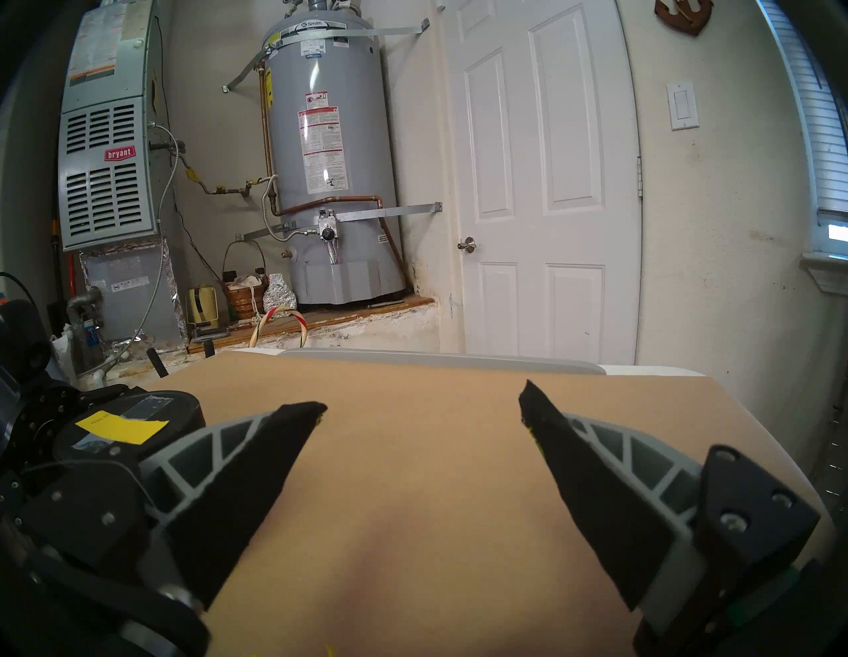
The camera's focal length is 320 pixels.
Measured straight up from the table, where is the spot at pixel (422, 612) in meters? Around 0.00 m.
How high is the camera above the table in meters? Around 0.15 m.
